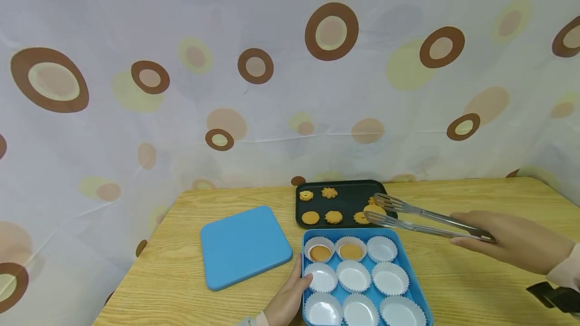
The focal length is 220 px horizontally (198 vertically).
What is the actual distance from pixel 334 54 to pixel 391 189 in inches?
15.59

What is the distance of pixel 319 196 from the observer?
61.5cm

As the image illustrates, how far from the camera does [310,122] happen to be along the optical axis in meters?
0.544

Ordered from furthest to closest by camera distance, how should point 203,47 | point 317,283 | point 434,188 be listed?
point 434,188, point 203,47, point 317,283

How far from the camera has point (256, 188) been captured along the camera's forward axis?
68.4 cm

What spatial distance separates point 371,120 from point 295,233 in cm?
34.6

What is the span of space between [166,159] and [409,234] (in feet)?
2.128

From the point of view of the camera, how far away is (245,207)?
24.39 inches

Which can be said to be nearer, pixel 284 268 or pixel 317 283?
pixel 317 283

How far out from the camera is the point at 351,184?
2.085 feet

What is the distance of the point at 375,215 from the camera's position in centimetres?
41.0

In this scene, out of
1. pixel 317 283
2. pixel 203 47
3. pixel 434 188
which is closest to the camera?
pixel 317 283

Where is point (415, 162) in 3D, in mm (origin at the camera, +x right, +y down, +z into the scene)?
(341, -3, 585)

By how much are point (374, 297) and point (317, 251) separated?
13.3 centimetres

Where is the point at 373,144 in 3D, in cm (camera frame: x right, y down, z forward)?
(22.3, -5.6, 56.5)

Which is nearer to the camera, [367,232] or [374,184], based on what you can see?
[367,232]

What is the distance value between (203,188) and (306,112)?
0.413 meters

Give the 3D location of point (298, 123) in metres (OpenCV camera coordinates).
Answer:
(0.033, -0.109, 0.547)

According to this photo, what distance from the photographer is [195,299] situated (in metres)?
0.429

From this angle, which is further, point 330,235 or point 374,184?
point 374,184

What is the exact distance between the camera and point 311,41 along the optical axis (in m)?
0.428

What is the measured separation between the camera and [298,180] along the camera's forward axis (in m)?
0.659

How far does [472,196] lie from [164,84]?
0.795 m
